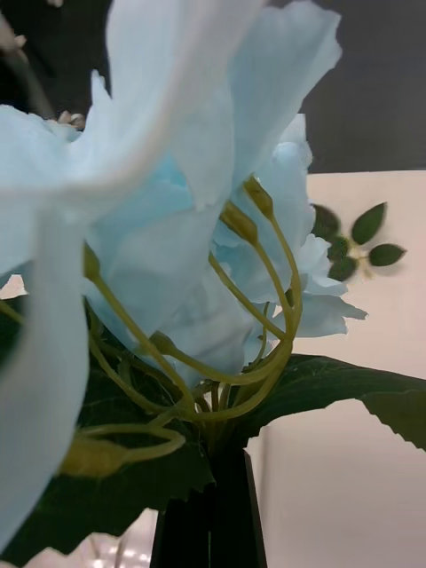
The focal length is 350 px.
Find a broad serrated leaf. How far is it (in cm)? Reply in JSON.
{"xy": [343, 269], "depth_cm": 45.6}
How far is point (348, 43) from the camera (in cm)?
141.3
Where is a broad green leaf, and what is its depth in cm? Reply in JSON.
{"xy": [326, 224], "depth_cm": 46.9}
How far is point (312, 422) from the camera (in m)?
0.421
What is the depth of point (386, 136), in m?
1.289
